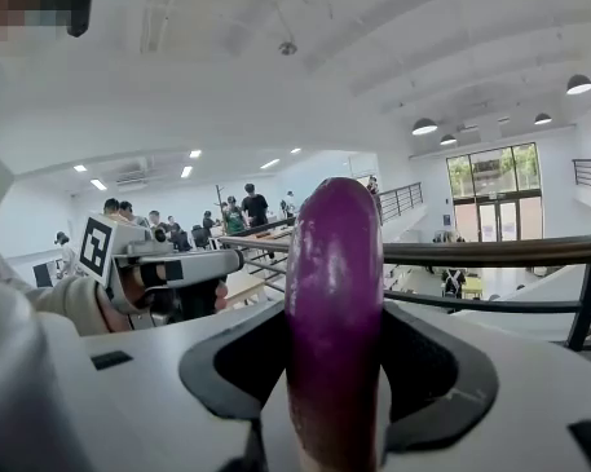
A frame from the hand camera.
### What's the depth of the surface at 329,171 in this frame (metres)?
6.296m.

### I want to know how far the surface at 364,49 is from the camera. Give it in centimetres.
245.0cm.

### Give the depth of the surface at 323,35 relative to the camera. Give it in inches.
84.5in.

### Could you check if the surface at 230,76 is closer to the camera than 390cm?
Yes.

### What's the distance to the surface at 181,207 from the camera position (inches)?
247.9in.

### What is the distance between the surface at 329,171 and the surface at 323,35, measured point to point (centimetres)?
434.9cm.

